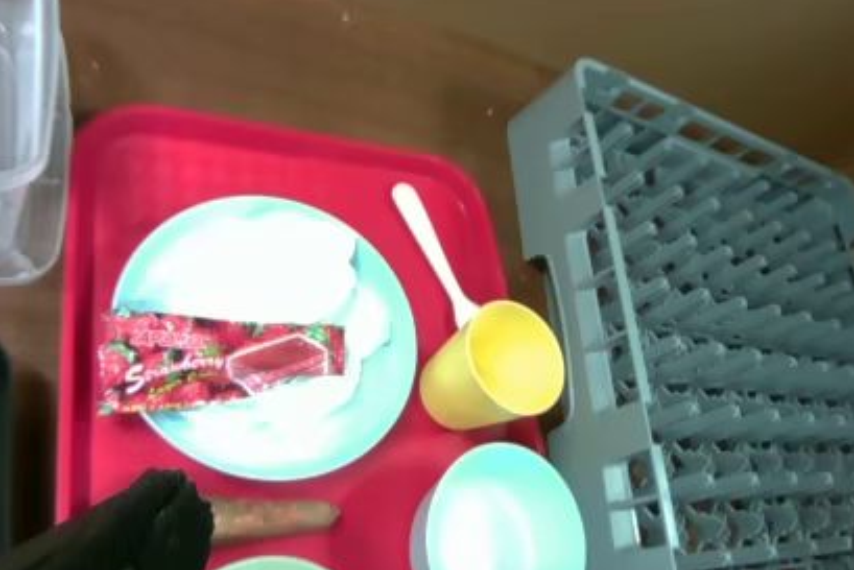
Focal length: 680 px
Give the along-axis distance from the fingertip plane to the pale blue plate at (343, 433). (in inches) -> 10.5 inches
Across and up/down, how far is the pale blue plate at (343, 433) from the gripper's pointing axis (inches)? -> Left: 4.7 inches; down: 8.3 inches
